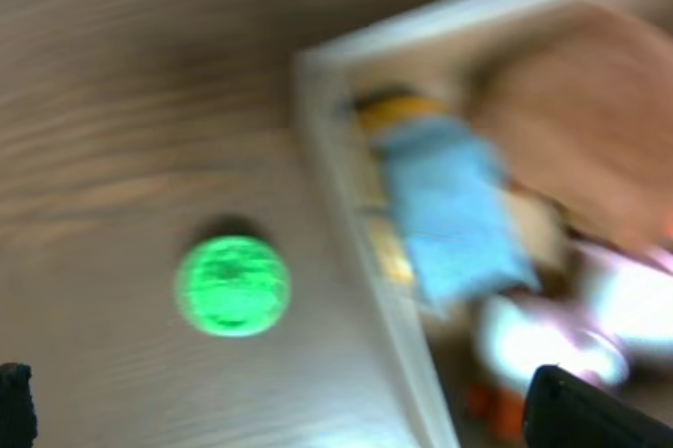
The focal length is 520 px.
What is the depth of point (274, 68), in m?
0.303
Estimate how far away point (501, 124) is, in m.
0.240
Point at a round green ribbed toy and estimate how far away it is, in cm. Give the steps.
Location: (233, 274)
Edge pixels: (232, 236), (232, 336)
Size in pixels = 336 - 236 = 100 px
Real size ~ 5.2 cm
Distance = focal length * real size / size in pixels = 520 * 5.2 / 100 = 27.0 cm
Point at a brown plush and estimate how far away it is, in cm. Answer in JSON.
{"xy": [600, 116], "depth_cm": 21.5}
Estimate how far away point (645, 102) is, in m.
0.207
